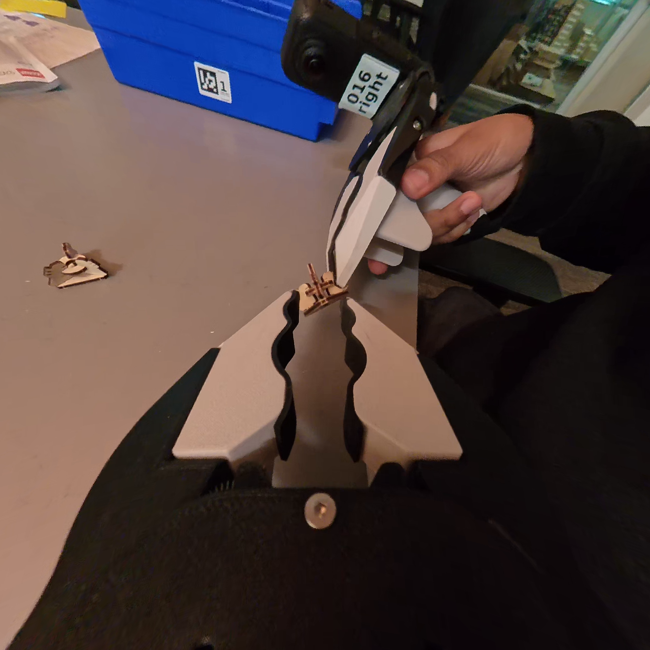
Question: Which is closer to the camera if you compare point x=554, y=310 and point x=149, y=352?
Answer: Point x=149, y=352

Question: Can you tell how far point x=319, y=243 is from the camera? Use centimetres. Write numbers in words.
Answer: Twenty-six centimetres

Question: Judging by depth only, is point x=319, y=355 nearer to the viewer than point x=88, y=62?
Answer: Yes

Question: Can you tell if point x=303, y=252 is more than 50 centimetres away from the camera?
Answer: No

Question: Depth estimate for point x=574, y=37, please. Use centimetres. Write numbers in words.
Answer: Three hundred twelve centimetres

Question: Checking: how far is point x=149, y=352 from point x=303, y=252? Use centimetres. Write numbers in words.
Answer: Fourteen centimetres

